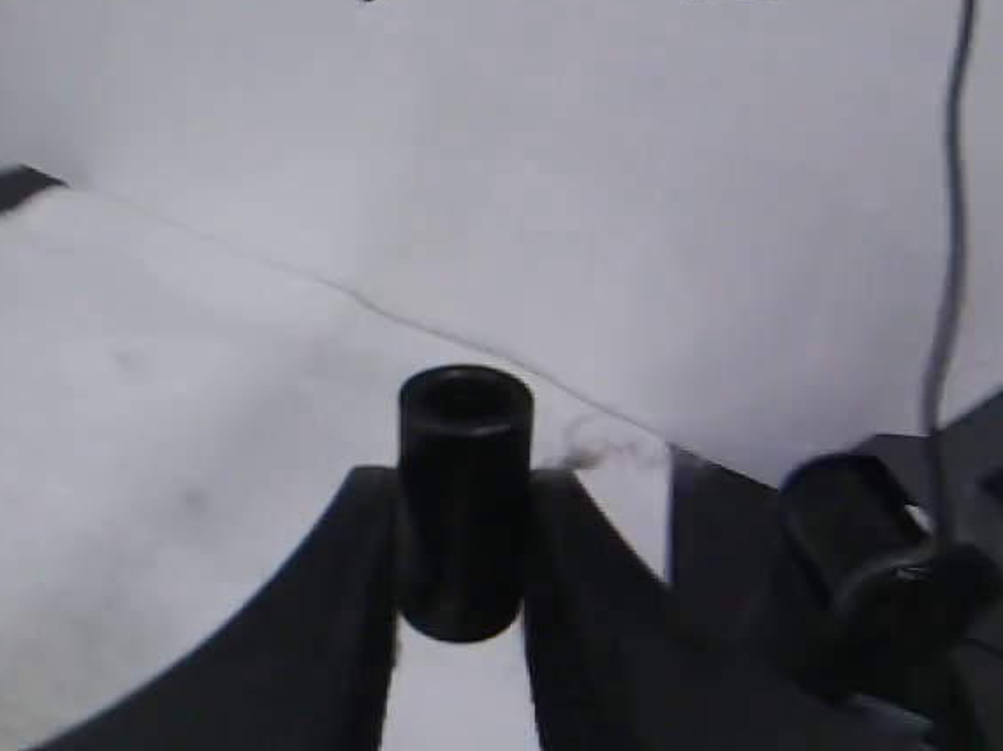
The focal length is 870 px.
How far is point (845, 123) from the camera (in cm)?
60.2
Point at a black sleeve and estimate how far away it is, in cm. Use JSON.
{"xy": [461, 470], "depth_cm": 10.4}
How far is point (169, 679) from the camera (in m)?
0.07
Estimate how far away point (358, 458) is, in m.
0.61
